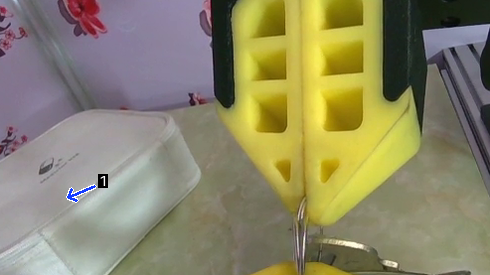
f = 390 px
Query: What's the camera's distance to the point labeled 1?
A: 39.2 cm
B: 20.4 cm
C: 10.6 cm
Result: A
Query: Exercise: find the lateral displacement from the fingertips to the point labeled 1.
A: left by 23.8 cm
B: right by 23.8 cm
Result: A
